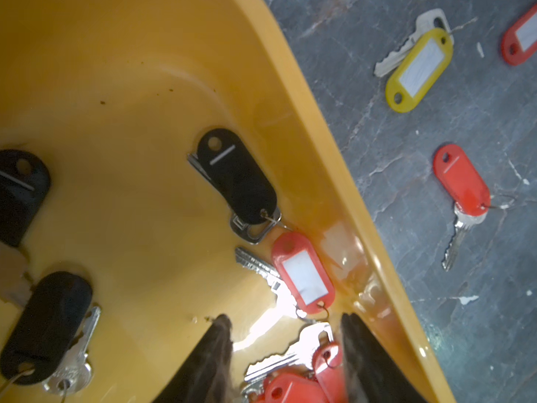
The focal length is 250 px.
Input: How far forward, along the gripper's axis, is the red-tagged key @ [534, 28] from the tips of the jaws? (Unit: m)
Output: 0.12 meters
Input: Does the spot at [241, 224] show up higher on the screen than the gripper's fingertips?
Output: yes
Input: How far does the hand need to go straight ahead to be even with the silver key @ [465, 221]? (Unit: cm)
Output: 7 centimeters
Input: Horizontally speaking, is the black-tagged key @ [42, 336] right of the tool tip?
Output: no
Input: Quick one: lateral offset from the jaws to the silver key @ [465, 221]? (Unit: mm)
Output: 117 millimeters to the right
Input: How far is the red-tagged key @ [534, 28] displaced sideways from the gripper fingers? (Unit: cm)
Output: 16 centimeters to the right
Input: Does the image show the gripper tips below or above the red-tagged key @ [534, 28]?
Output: below
